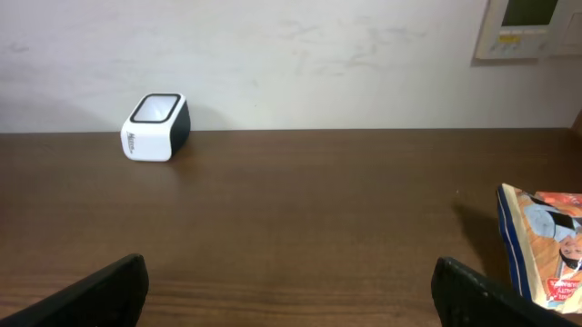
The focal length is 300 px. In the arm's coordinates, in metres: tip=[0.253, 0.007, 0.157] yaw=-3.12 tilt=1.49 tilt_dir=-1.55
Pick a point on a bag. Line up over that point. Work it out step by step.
Bag: pixel (546, 245)
Where the gripper would land: below the image
Error right in the image ≈ 0.227 m
Error up in the image ≈ 0.129 m
Image right, in the arm's axes = (cos(yaw), sin(yaw)) = (cos(-3.12), sin(-3.12)) = (-1.000, -0.022)
Image up, in the arm's axes = (-sin(yaw), cos(yaw)) = (0.022, -1.000)
Move = error right · image right + error up · image up = 0.227 · (-1.000, -0.022) + 0.129 · (0.022, -1.000) = (-0.224, -0.134) m
Goal = tip + move = (0.253, 0.007) + (-0.224, -0.134) = (0.029, -0.127) m
Length of the move = √((-0.224)² + (-0.134)²) = 0.261 m
Lined up before the move (within 0.02 m)? 0.261 ≥ 0.02, so no
